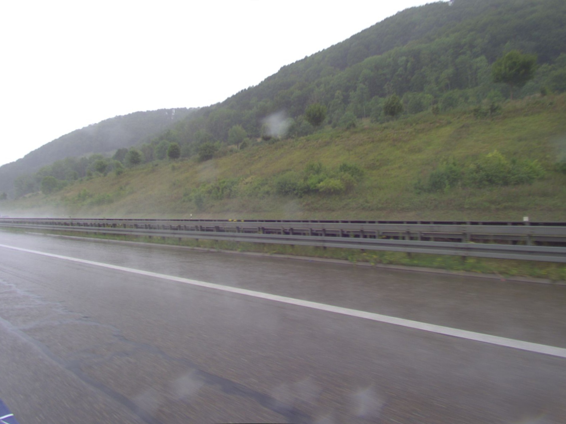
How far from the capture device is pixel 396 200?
34187 millimetres

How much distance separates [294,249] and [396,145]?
139ft

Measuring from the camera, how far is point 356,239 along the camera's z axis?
39.3ft

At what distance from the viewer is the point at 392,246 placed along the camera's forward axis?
32.7 feet

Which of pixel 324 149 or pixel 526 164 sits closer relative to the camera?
pixel 526 164

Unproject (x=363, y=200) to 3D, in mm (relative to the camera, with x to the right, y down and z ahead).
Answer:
(8088, -1091, 36335)

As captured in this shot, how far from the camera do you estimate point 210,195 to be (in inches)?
2142

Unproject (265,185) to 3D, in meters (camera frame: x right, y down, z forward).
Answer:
(-2.56, -3.62, 48.80)

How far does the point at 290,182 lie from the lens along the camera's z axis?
43.4 metres

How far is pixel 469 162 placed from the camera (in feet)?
123

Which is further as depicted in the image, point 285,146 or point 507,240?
point 285,146

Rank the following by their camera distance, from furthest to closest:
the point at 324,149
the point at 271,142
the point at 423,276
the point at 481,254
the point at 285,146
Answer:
1. the point at 271,142
2. the point at 285,146
3. the point at 324,149
4. the point at 423,276
5. the point at 481,254

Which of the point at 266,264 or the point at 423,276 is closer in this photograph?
the point at 423,276

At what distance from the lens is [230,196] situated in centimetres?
5146

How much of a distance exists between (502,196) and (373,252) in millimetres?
23556

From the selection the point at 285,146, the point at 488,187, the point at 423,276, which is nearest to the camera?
the point at 423,276

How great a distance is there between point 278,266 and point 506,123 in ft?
143

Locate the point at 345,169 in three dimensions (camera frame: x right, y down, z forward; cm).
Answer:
(756, -508, 4367)

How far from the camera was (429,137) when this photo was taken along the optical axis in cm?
4781

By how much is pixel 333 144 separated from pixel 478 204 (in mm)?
33792

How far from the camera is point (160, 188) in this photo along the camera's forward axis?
77.7 meters

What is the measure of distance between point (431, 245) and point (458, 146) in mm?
38299

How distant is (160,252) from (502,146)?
36907 mm
